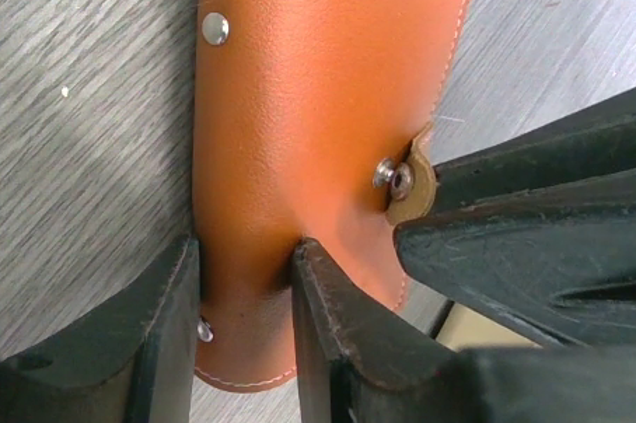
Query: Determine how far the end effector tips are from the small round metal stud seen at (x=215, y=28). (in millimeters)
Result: ~55 mm
